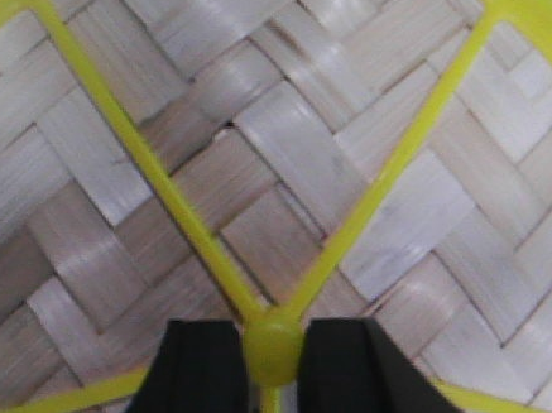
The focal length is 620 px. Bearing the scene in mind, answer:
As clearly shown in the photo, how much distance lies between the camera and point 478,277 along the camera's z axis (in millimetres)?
137

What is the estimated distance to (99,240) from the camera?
12.8cm

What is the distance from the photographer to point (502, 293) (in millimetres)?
138

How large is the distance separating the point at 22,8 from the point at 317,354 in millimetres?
102

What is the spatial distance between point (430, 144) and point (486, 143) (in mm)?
14

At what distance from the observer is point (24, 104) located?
135 millimetres

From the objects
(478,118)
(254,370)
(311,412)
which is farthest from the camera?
(478,118)

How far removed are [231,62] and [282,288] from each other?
0.05m

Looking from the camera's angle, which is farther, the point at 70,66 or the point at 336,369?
the point at 70,66

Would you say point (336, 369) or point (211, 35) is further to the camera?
point (211, 35)

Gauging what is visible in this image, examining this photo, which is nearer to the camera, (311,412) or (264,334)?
(311,412)

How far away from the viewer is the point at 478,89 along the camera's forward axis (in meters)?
0.14

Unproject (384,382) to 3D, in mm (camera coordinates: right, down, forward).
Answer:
(16, 26, 92)

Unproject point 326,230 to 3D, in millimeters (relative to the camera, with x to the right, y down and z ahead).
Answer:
(11, 5, 131)

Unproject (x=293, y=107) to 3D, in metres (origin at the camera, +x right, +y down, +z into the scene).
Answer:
(0.004, -0.021, 0.135)

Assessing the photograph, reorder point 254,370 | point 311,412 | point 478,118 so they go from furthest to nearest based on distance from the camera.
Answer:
point 478,118, point 254,370, point 311,412

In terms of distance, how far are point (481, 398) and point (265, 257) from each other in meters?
0.06

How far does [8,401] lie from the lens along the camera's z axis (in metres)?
0.12

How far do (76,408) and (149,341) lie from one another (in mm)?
19

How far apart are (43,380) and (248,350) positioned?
4.3cm

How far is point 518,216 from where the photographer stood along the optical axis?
5.58 inches

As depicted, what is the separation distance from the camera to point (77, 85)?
13.4 cm

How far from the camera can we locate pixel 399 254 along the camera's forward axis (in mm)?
133
